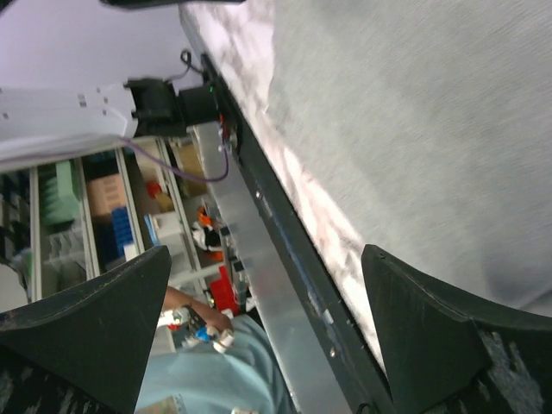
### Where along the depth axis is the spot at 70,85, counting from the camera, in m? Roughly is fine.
0.73 m.

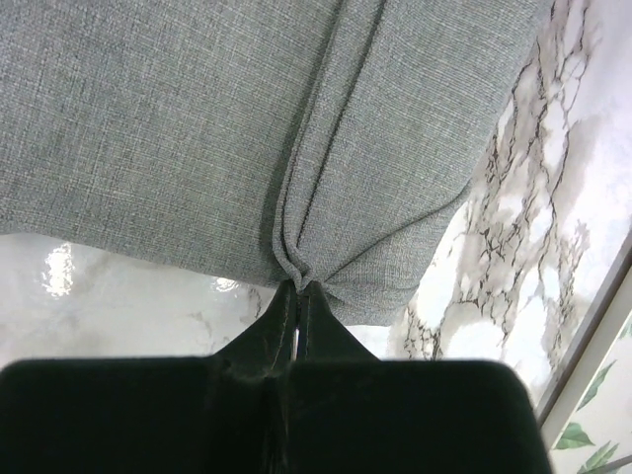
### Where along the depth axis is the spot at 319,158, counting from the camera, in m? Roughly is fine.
0.14 m.

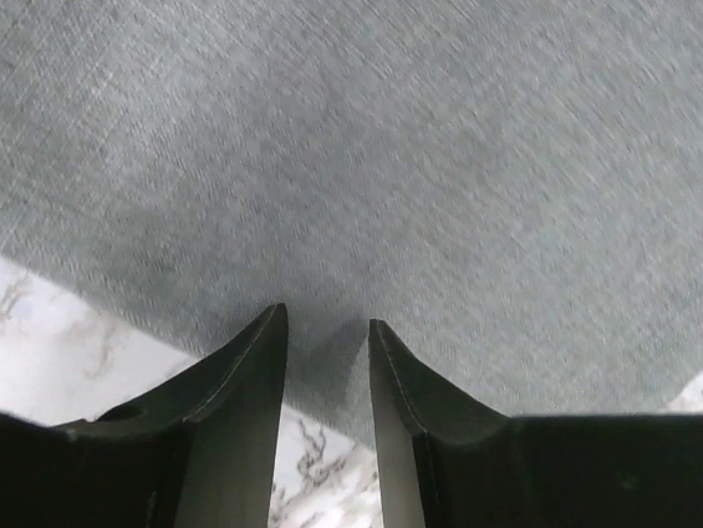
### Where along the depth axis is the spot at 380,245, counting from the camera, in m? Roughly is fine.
0.15 m.

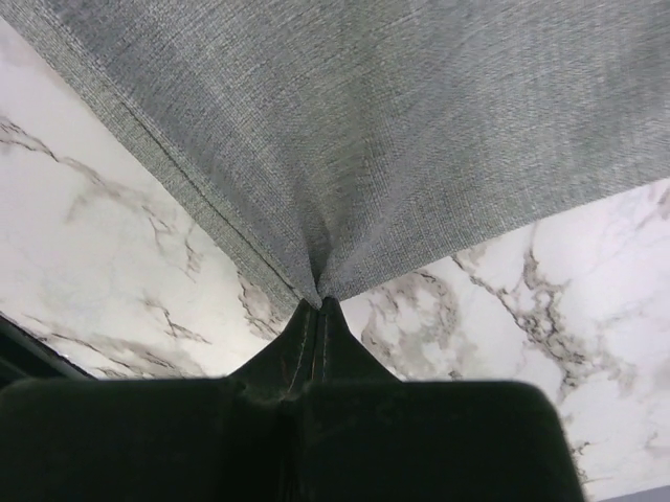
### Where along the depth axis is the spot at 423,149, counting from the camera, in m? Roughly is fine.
0.13 m.

